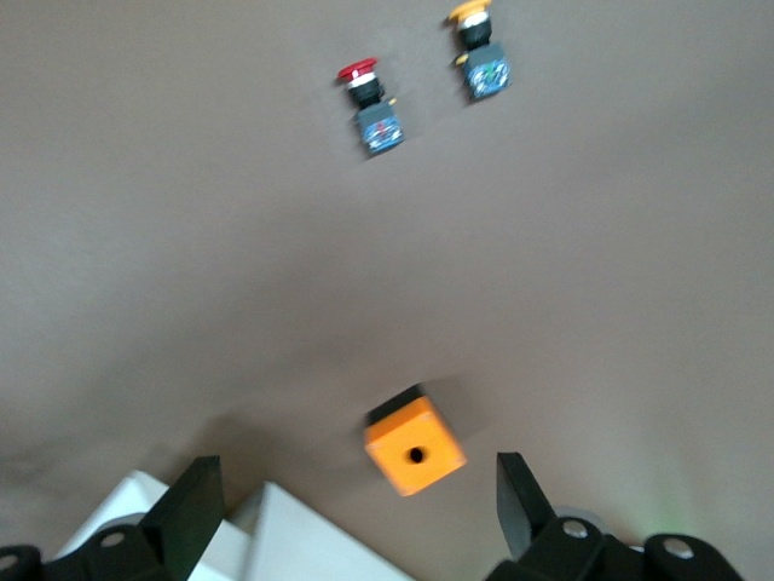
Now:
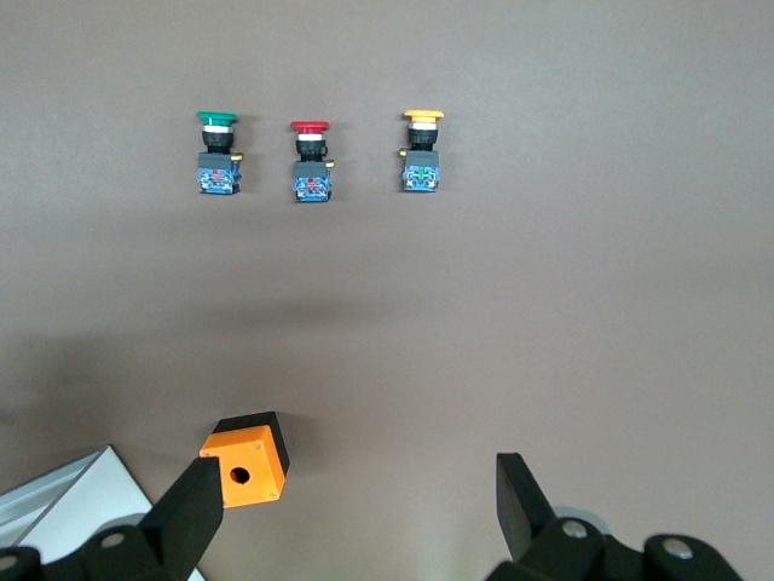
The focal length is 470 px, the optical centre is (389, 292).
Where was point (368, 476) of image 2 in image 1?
[532, 411]
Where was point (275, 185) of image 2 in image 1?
[341, 148]
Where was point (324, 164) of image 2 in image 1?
[387, 102]
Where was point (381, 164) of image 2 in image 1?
[440, 82]
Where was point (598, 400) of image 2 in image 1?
[739, 242]
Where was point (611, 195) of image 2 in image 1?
[687, 17]
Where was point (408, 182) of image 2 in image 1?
[478, 87]
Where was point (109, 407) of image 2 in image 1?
[256, 442]
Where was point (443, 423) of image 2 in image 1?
[589, 327]
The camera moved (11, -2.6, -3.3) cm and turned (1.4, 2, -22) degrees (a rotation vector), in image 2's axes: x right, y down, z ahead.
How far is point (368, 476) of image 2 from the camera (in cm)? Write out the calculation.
In image 1: (532, 411)
Lens distortion: small
Corrected for the turn = (532, 411) rotated by (-1.4, -2, 22) degrees = (459, 464)
Shift in x = 459 - 368 = 91 px
Pixels from centre = 459 - 389 = 70 px
Depth = (focal length * move right - pixels from centre * move ahead) / shift = (470 * 11 - 70 * (-3.3)) / 91 = (5170 - (-231)) / 91 = 5401 / 91 = 59.4 cm
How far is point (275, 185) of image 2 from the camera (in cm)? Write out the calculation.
In image 1: (341, 148)
Lens distortion: small
Corrected for the turn = (341, 148) rotated by (-1.4, -2, 22) degrees = (380, 149)
Shift in x = 380 - 275 = 105 px
Pixels from centre = 380 - 389 = -9 px
Depth = (focal length * move right - pixels from centre * move ahead) / shift = (470 * 11 - (-9) * (-3.3)) / 105 = (5170 - 29.7) / 105 = 5140.3 / 105 = 49.0 cm
